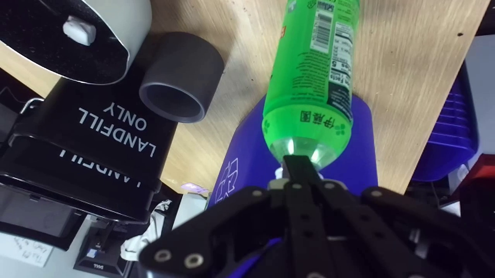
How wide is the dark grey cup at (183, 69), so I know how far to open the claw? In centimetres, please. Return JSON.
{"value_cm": 8.3}

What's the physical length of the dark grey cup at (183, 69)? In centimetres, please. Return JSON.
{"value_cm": 11.7}

